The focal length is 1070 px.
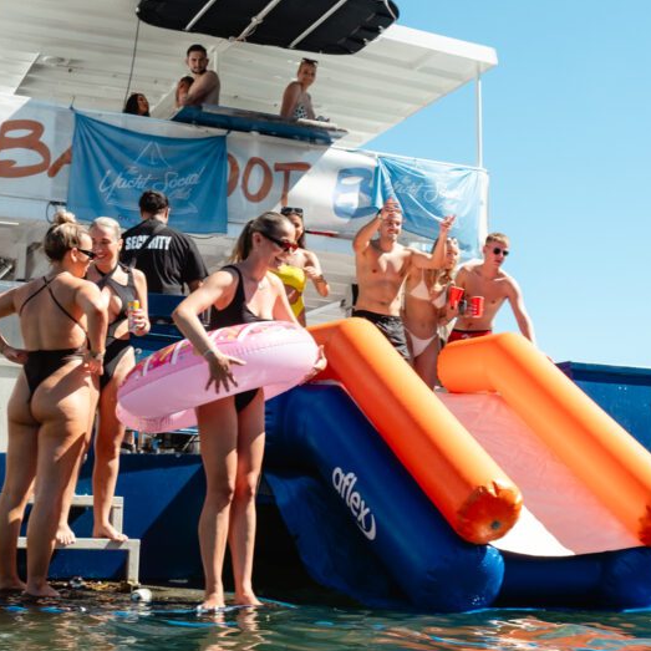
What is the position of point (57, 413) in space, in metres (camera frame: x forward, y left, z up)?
(5.40, 1.35, -0.45)

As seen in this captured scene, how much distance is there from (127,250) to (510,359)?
2647mm

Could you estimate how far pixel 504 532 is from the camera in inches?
211

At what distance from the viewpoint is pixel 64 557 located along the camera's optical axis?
6316 mm

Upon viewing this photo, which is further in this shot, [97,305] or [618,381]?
[618,381]

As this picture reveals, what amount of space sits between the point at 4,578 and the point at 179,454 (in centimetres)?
143

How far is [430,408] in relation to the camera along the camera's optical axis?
19.2 ft

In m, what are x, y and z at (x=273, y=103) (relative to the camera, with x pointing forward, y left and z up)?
(14.65, 0.71, 3.02)

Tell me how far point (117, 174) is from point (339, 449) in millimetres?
6025

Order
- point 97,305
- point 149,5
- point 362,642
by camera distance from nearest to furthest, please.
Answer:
point 362,642, point 97,305, point 149,5

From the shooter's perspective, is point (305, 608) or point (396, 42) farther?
point (396, 42)

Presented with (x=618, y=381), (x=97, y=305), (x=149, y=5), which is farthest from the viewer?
(x=149, y=5)

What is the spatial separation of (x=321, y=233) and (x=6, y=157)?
3.51 meters

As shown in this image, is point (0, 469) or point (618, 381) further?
point (618, 381)

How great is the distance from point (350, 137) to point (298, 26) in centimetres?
365

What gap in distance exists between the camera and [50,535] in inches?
212

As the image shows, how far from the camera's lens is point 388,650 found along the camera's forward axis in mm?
4245

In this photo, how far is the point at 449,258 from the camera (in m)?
7.77

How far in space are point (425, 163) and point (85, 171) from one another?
4.11 metres

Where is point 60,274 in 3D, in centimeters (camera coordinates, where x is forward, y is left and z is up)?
(556, 138, 26)

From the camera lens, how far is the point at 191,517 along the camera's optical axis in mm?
6620

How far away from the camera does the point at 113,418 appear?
5969 millimetres

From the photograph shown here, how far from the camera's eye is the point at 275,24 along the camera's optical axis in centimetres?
1195
